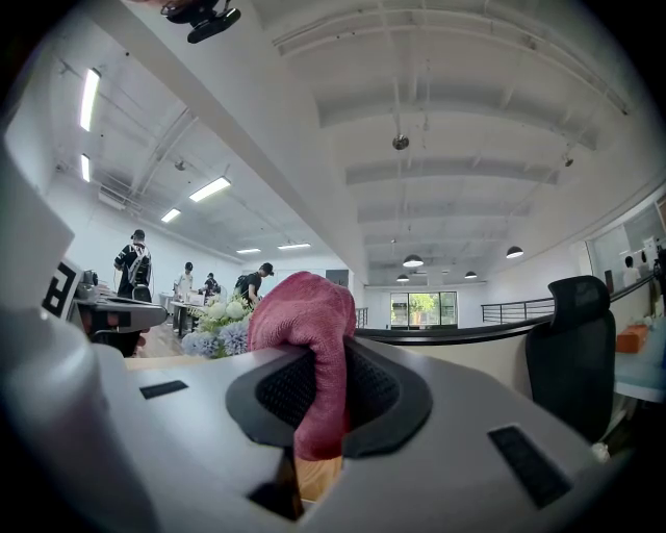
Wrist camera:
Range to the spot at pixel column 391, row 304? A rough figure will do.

The spot at pixel column 391, row 304 sits about 6.1 m away.

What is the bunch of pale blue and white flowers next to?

The flowers are next to the reddish-pink fabric, on its left.

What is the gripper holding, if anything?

The gripper is holding a piece of soft, reddish-pink fabric.

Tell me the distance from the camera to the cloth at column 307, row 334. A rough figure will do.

I'd say 0.1 m.

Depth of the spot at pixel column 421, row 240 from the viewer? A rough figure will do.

4.9 m or so.

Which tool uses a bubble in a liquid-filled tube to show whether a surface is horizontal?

A spirit level

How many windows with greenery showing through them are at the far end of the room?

One

